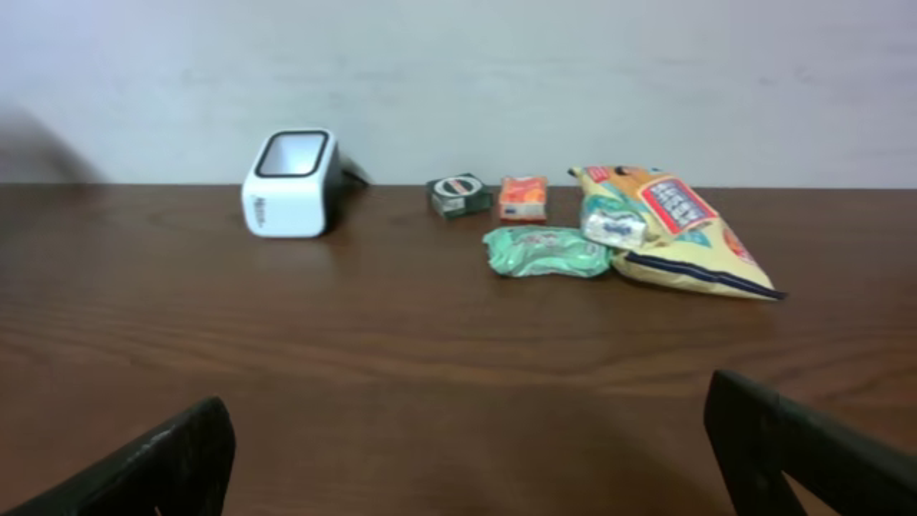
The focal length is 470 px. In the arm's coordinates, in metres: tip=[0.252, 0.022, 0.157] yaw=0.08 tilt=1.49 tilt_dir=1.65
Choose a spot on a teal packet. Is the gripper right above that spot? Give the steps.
Teal packet: at (530, 250)
Where the gripper would land: below the image
Gap right in the image: about 0.063 m
Gap up in the image: about 0.297 m
Image right, in the arm's axes = (cos(yaw), sin(yaw)) = (cos(0.08), sin(0.08)) = (0.997, 0.080)
Image up, in the arm's axes = (-sin(yaw), cos(yaw)) = (-0.080, 0.997)
Move = gap right * image right + gap up * image up = 0.063 * (0.997, 0.080) + 0.297 * (-0.080, 0.997) = (0.039, 0.301) m
Target = tip + move = (0.252, 0.022) + (0.039, 0.301) = (0.291, 0.323) m
Distance to move = sqrt(0.039^2 + 0.301^2) = 0.304 m
Lined up (within 0.02 m)? 0.304 >= 0.02, so no
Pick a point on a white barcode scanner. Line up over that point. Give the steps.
White barcode scanner: at (294, 181)
Where the gripper would land: below the image
Gap right in the image: about -0.170 m
Gap up in the image: about 0.389 m
Image right, in the arm's axes = (cos(yaw), sin(yaw)) = (cos(0.08), sin(0.08)) = (0.997, 0.080)
Image up, in the arm's axes = (-sin(yaw), cos(yaw)) = (-0.080, 0.997)
Move = gap right * image right + gap up * image up = -0.170 * (0.997, 0.080) + 0.389 * (-0.080, 0.997) = (-0.201, 0.374) m
Target = tip + move = (0.252, 0.022) + (-0.201, 0.374) = (0.051, 0.396) m
Distance to move = sqrt((-0.201)^2 + 0.374^2) = 0.425 m
Already lined up (within 0.02 m)? 0.425 >= 0.02, so no
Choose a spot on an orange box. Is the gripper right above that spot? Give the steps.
Orange box: at (523, 191)
Where the gripper would land: below the image
Gap right in the image: about 0.069 m
Gap up in the image: about 0.412 m
Image right, in the arm's axes = (cos(yaw), sin(yaw)) = (cos(0.08), sin(0.08)) = (0.997, 0.080)
Image up, in the arm's axes = (-sin(yaw), cos(yaw)) = (-0.080, 0.997)
Move = gap right * image right + gap up * image up = 0.069 * (0.997, 0.080) + 0.412 * (-0.080, 0.997) = (0.036, 0.416) m
Target = tip + move = (0.252, 0.022) + (0.036, 0.416) = (0.288, 0.438) m
Distance to move = sqrt(0.036^2 + 0.416^2) = 0.418 m
Lined up (within 0.02 m)? 0.418 >= 0.02, so no
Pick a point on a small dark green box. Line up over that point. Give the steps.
Small dark green box: at (460, 194)
Where the gripper would land: below the image
Gap right in the image: about 0.001 m
Gap up in the image: about 0.423 m
Image right, in the arm's axes = (cos(yaw), sin(yaw)) = (cos(0.08), sin(0.08)) = (0.997, 0.080)
Image up, in the arm's axes = (-sin(yaw), cos(yaw)) = (-0.080, 0.997)
Move = gap right * image right + gap up * image up = 0.001 * (0.997, 0.080) + 0.423 * (-0.080, 0.997) = (-0.033, 0.422) m
Target = tip + move = (0.252, 0.022) + (-0.033, 0.422) = (0.219, 0.444) m
Distance to move = sqrt((-0.033)^2 + 0.422^2) = 0.423 m
Already lined up (within 0.02 m)? 0.423 >= 0.02, so no
